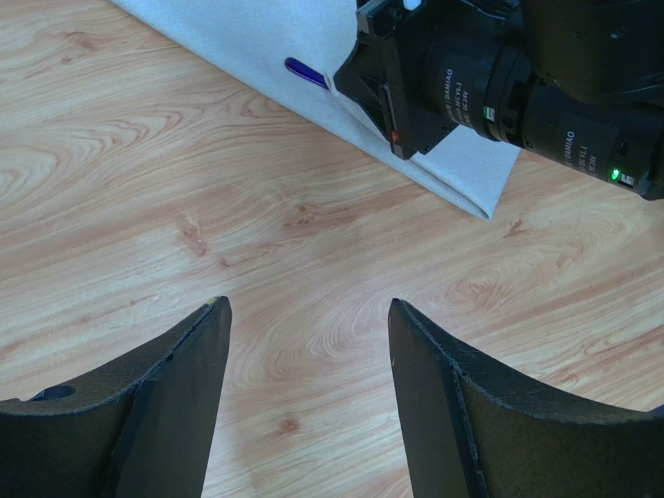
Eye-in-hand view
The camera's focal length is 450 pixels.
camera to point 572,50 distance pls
13.8cm
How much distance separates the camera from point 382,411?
37.8cm
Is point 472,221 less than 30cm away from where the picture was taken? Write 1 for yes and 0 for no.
0
